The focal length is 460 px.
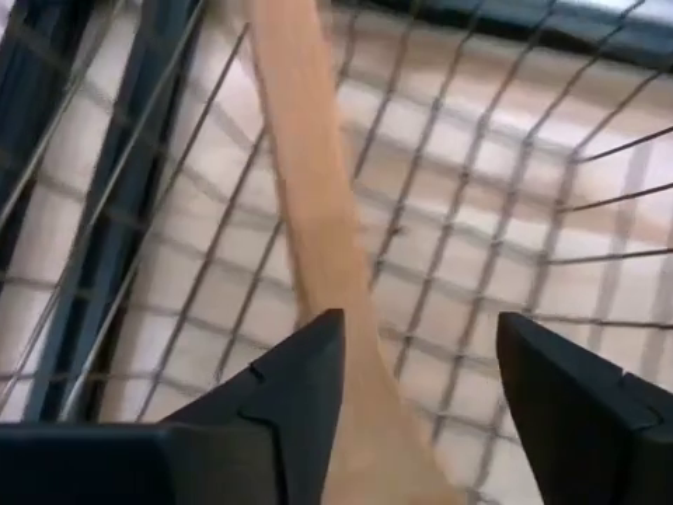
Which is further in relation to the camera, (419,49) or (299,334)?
(419,49)

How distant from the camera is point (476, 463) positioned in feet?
0.658

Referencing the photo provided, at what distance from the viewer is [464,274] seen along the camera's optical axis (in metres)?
0.218

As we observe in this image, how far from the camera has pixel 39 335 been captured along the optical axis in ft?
0.690

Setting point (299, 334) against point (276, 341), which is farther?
point (276, 341)

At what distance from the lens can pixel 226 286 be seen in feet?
0.708

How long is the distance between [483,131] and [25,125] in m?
0.216

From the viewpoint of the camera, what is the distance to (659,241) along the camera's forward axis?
221 millimetres

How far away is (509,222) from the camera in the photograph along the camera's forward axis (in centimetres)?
22.3

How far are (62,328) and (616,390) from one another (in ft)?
0.667

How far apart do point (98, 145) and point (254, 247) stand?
9.0cm

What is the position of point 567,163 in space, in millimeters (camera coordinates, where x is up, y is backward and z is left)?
(47, -228, -122)

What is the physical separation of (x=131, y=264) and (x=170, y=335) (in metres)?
0.036

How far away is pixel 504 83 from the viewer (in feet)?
0.771

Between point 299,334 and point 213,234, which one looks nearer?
point 299,334

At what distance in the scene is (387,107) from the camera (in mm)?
233

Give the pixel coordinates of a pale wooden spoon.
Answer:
(307,183)

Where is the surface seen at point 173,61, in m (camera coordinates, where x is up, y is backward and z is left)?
(0.090, -0.221, 0.076)
